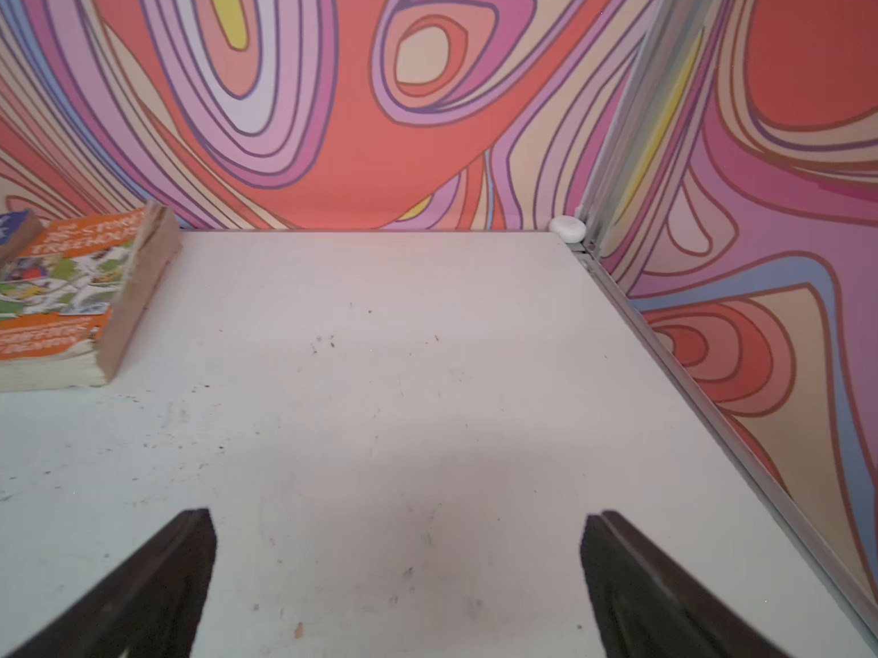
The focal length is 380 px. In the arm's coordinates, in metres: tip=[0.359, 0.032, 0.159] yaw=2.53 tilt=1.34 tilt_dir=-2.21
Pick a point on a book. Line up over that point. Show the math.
Book: at (42, 331)
Where the gripper would land: below the image
Offset right in the image: about -0.271 m
Offset up in the image: about 0.176 m
Image right, in the arm's axes = (cos(yaw), sin(yaw)) = (cos(2.53), sin(2.53)) = (-0.819, 0.574)
Image up, in the arm's axes = (-sin(yaw), cos(yaw)) = (-0.574, -0.819)
Move = offset right * image right + offset up * image up = -0.271 * (-0.819, 0.574) + 0.176 * (-0.574, -0.819) = (0.121, -0.300) m
New position = tip + move = (0.359, 0.032) + (0.121, -0.300) = (0.480, -0.268) m
Length of the move = sqrt(0.121^2 + (-0.300)^2) = 0.323 m
Lined up before the move (within 0.02 m)? 0.323 >= 0.02, so no
